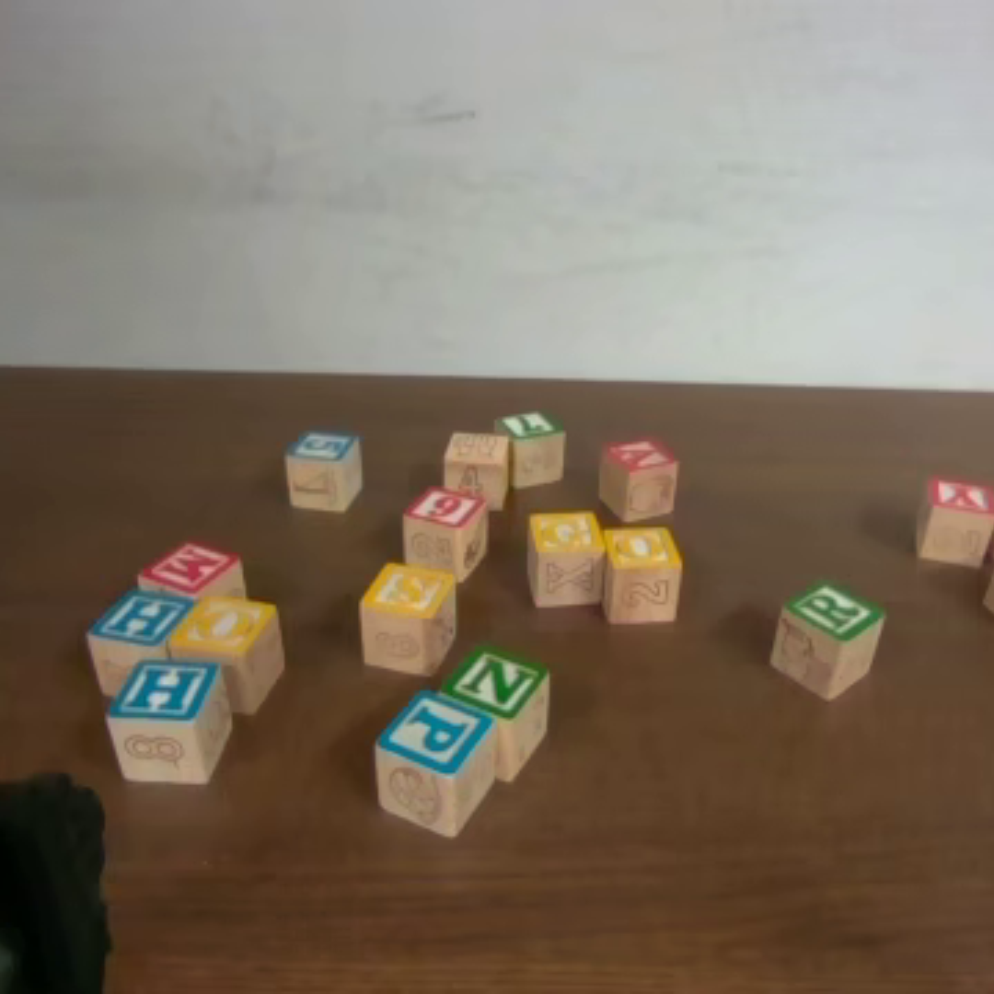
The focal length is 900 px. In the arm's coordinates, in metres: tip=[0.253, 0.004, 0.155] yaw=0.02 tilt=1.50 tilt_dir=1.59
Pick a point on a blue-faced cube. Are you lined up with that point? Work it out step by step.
Blue-faced cube: pixel (169, 719)
Where the gripper would land if lowered vertically: below the picture
Error right in the picture ~ -0.116 m
Error up in the picture ~ 0.149 m
Picture right, in the arm's axes = (cos(yaw), sin(yaw)) = (cos(0.02), sin(0.02)) = (1.000, 0.020)
Picture up, in the arm's axes = (-sin(yaw), cos(yaw)) = (-0.020, 1.000)
Move = error right * picture right + error up * picture up = -0.116 * (1.000, 0.020) + 0.149 * (-0.020, 1.000) = (-0.119, 0.147) m
Target = tip + move = (0.253, 0.004) + (-0.119, 0.147) = (0.134, 0.151) m
Length of the move = sqrt((-0.119)**2 + 0.147**2) = 0.189 m
Lined up (within 0.02 m)? 0.189 >= 0.02, so no
